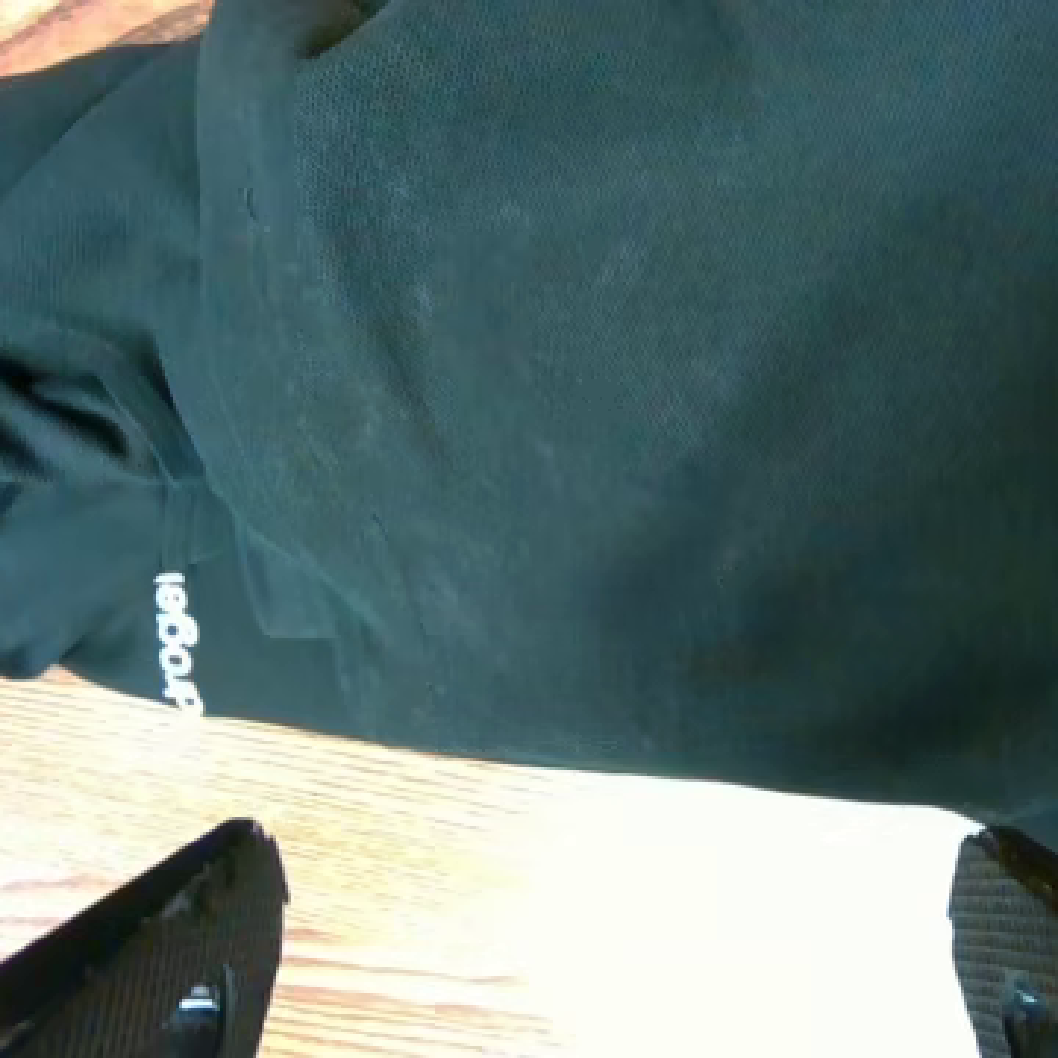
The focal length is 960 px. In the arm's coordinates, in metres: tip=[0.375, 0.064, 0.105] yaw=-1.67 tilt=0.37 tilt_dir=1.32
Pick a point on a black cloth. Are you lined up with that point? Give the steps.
Black cloth: at (601, 336)
Spot straight below the gripper: (789, 555)
Gap right in the image ≈ -0.036 m
Gap up in the image ≈ 0.037 m
Image right, in the arm's axes = (cos(yaw), sin(yaw)) = (cos(-1.67), sin(-1.67)) = (-0.099, -0.995)
Image up, in the arm's axes = (-sin(yaw), cos(yaw)) = (0.995, -0.099)
Move = gap right × image right + gap up × image up = -0.036 × (-0.099, -0.995) + 0.037 × (0.995, -0.099) = (0.040, 0.032) m
Goal = tip + move = (0.375, 0.064) + (0.040, 0.032) = (0.415, 0.096) m
Distance to move = √(0.040² + 0.032²) = 0.051 m
Lined up (within 0.02 m)? 0.051 ≥ 0.02, so no
